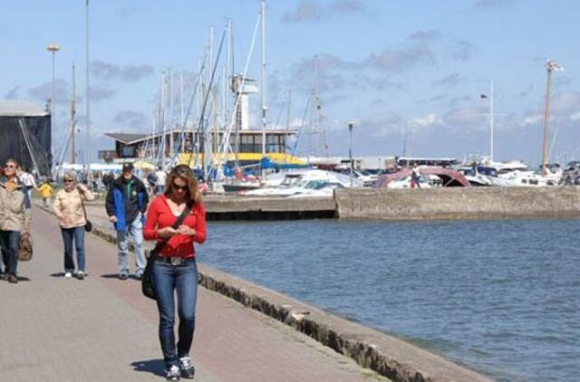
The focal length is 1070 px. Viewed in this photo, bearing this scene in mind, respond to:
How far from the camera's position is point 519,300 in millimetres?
19406

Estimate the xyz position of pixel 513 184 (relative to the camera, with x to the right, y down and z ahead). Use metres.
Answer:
(14.57, -0.44, 69.62)

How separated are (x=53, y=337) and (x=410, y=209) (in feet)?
128

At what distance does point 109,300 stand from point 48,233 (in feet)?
51.6

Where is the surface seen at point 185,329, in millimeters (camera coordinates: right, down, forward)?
(-860, 1142, 8766)

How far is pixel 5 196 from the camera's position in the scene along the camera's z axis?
15.6m

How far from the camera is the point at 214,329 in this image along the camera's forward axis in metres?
11.6

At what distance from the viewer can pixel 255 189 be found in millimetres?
65250

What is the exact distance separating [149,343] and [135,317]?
1.87 metres

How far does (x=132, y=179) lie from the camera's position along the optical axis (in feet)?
53.0

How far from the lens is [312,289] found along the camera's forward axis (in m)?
21.3

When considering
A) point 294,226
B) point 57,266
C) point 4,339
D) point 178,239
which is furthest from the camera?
point 294,226

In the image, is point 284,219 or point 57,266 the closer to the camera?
point 57,266

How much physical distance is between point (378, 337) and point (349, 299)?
31.0ft

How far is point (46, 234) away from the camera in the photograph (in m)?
28.2

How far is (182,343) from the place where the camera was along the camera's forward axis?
28.9ft

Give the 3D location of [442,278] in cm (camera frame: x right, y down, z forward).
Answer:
(341, 195, 2384)

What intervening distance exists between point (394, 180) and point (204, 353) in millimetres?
50906

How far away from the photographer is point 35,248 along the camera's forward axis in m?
23.1

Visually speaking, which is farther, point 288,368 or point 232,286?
point 232,286

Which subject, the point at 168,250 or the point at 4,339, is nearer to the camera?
the point at 168,250

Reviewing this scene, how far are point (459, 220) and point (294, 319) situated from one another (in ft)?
127

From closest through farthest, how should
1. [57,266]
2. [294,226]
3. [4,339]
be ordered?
[4,339] < [57,266] < [294,226]
